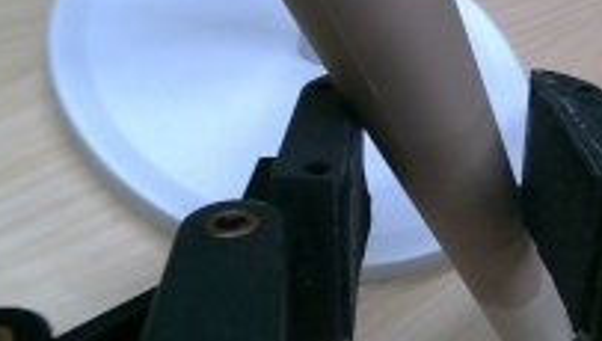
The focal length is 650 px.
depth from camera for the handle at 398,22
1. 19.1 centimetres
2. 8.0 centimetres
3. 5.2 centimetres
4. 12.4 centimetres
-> 2
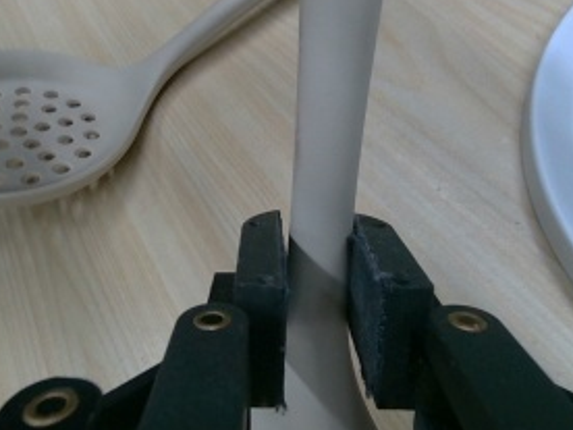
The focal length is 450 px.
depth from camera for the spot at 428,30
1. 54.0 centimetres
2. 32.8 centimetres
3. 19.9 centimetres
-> 3
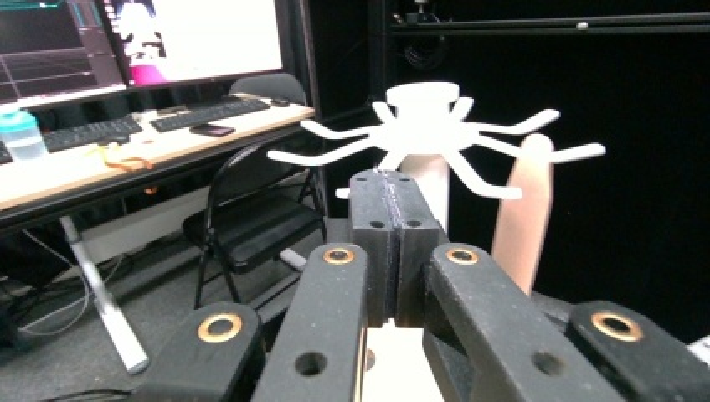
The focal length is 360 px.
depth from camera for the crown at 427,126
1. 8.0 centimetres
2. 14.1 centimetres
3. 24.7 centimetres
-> 2
